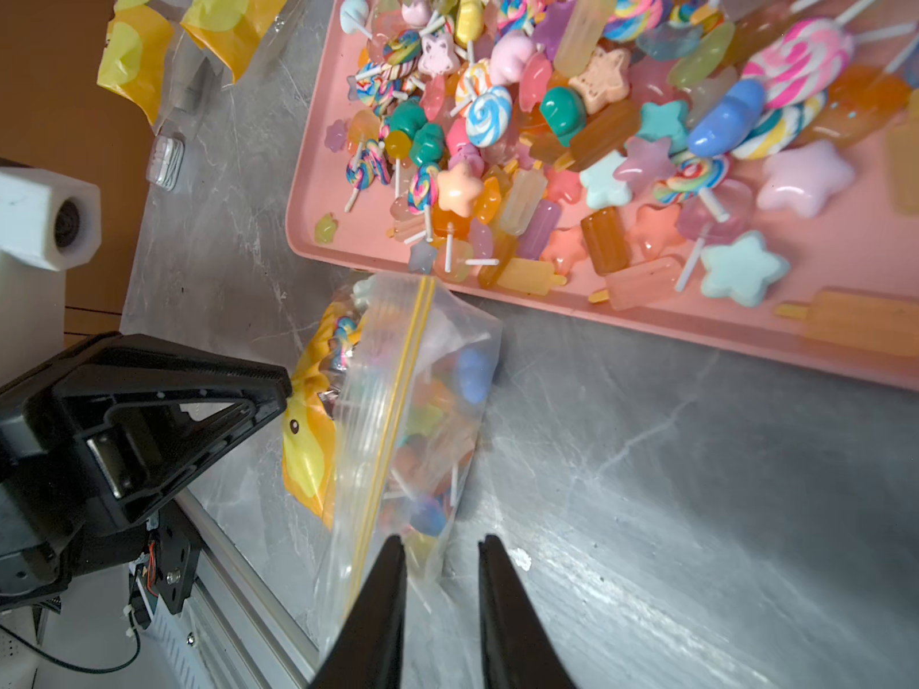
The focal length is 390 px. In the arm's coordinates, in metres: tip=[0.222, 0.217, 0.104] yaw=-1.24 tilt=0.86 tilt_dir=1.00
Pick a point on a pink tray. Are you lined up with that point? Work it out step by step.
Pink tray: pixel (864, 250)
Where the gripper would land if it went straight down: (569, 491)
Gap right in the image ~ 0.099 m
Gap up in the image ~ 0.080 m
Image right, in the arm's axes = (cos(yaw), sin(yaw)) = (cos(-1.24), sin(-1.24)) = (0.325, -0.946)
Image up, in the arm's axes = (-sin(yaw), cos(yaw)) = (0.946, 0.325)
Move = gap right * image right + gap up * image up = 0.099 * (0.325, -0.946) + 0.080 * (0.946, 0.325) = (0.108, -0.068) m
Goal = tip + move = (0.222, 0.217) + (0.108, -0.068) = (0.330, 0.149) m
Length of the move = sqrt(0.108**2 + (-0.068)**2) = 0.128 m
Lined up (within 0.02 m)? 0.128 >= 0.02, so no
